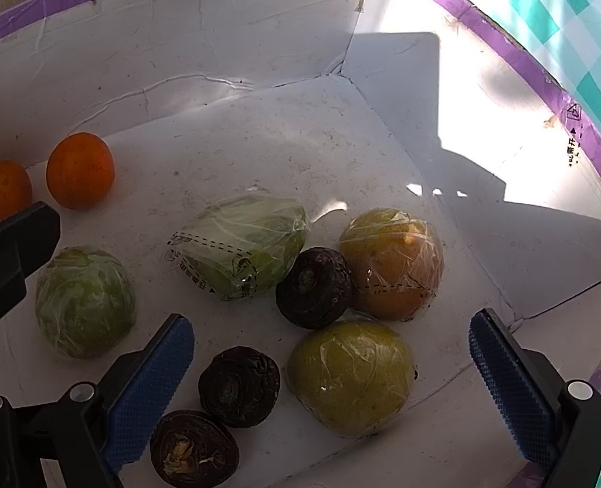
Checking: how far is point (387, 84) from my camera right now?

It's 9.5in away.

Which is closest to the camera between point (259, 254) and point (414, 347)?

Pretty sure it's point (259, 254).

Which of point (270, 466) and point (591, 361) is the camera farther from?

The more distant is point (270, 466).

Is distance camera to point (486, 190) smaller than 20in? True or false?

true

